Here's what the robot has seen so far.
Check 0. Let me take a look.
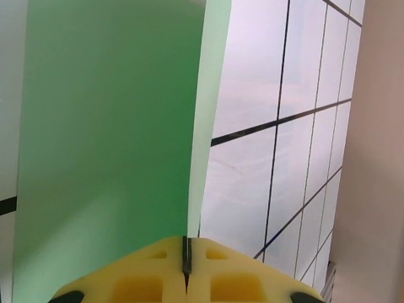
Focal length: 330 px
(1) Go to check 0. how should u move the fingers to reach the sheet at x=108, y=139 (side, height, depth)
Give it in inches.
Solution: 1.0 in to the left, 0.8 in up and 1.2 in forward
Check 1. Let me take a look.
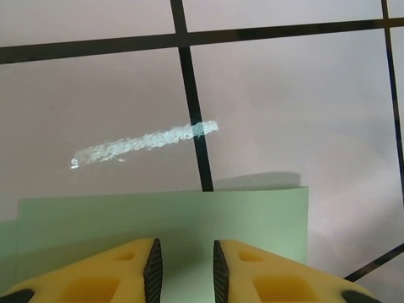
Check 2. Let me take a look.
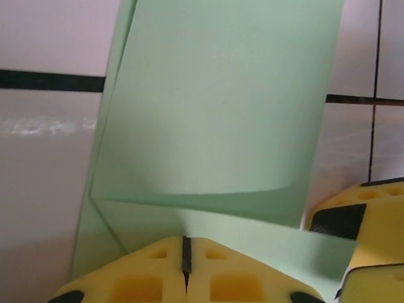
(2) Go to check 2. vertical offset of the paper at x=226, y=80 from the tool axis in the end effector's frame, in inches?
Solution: 1.6 in up
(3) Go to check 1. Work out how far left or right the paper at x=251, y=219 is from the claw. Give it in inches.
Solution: 0.8 in to the right
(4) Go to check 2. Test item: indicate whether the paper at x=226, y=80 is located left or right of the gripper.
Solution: right
